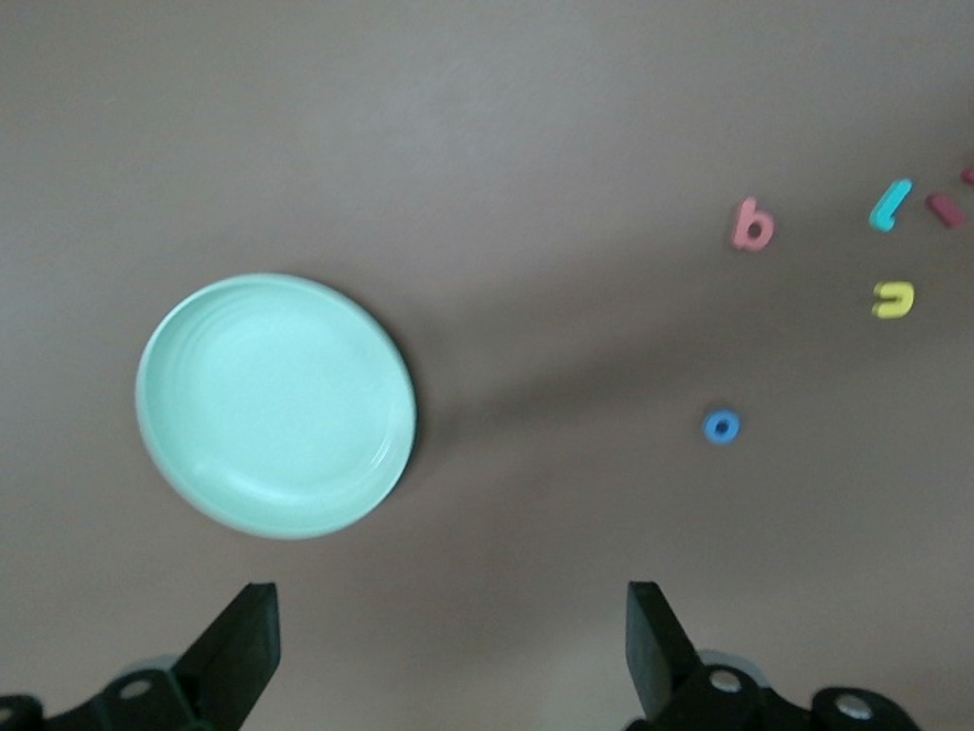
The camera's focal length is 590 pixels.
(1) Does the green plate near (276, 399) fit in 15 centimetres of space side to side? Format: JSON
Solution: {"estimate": false}
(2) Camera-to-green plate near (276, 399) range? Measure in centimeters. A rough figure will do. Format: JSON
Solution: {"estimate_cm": 44}
